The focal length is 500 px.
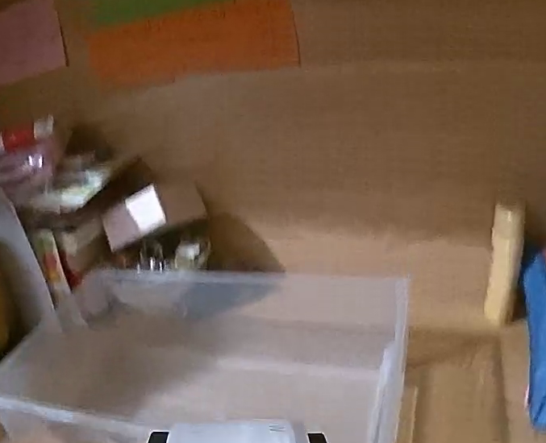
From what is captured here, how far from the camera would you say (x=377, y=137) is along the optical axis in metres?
0.417

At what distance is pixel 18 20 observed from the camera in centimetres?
46.4

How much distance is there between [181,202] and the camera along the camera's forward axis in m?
0.462

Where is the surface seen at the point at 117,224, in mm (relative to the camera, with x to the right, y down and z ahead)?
(-143, 0, 448)

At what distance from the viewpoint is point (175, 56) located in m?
0.442

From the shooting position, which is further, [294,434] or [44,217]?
[44,217]

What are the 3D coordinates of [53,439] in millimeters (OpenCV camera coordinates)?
(-123, 118, 239)

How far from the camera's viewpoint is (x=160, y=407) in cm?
34.8

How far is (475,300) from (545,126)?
0.173 metres

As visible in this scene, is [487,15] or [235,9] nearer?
[487,15]

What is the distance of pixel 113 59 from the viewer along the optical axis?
45.8cm

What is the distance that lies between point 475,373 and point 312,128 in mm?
243

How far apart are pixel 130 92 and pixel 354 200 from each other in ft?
0.782

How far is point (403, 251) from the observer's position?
44.9 centimetres

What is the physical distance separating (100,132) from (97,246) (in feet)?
0.410

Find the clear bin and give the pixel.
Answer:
(207, 346)

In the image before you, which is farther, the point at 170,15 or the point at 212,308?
the point at 170,15

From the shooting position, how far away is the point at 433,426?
30.2 centimetres
